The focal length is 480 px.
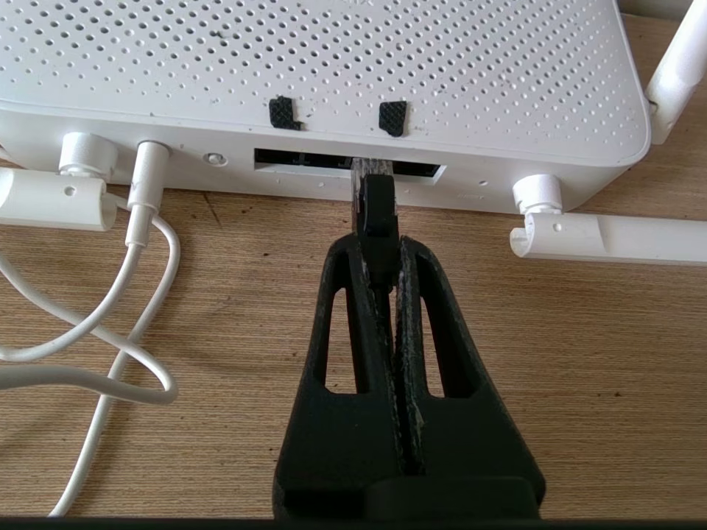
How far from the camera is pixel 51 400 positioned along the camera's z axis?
121 mm

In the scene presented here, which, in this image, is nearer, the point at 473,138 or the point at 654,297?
the point at 473,138

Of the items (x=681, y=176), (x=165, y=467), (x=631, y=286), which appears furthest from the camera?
(x=681, y=176)

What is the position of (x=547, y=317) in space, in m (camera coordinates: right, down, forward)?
(0.062, 0.017, 0.156)

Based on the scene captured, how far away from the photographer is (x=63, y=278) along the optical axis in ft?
0.436

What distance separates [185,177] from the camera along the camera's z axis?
0.463 ft

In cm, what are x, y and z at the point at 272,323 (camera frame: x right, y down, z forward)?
(-2.4, 1.7, 13.9)

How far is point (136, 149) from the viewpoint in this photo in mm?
127

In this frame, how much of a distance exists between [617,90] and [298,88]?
0.322 feet

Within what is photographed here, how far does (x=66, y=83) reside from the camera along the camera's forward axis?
11.7 cm

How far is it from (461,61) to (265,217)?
74 mm

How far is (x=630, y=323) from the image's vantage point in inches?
6.35

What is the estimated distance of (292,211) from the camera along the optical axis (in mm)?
154

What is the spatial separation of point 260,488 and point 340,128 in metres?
0.096

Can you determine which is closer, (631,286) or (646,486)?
(646,486)

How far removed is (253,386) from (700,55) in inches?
6.63

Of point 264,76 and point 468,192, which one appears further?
point 468,192

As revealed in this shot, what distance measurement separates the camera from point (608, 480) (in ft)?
0.461

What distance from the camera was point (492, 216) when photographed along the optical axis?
6.57 inches

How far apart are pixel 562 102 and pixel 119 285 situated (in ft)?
0.437

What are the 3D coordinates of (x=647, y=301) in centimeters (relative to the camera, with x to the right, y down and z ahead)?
(10.0, 1.3, 16.6)

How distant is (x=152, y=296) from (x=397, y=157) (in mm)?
79

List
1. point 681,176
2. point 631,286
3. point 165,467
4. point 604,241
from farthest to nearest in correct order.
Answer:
point 681,176, point 631,286, point 604,241, point 165,467
